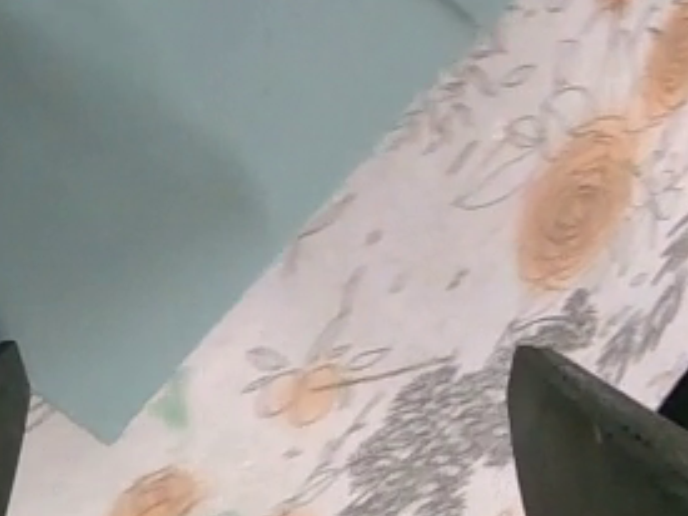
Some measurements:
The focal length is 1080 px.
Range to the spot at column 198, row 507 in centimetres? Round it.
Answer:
19
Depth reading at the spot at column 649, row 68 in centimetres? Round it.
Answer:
24
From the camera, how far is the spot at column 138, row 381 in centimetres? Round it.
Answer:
17
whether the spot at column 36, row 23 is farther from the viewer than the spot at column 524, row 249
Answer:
No
